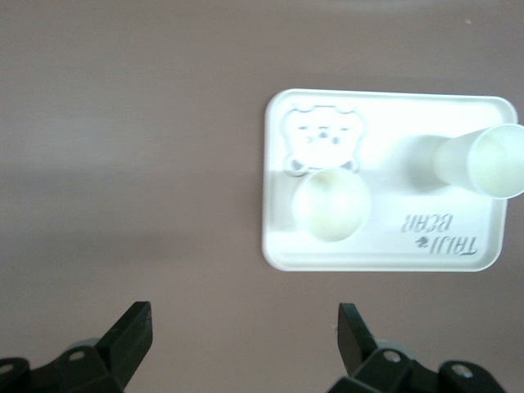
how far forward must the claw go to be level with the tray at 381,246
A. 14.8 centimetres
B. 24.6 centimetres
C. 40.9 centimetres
B.

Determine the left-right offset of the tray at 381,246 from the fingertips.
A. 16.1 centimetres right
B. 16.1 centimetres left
A.

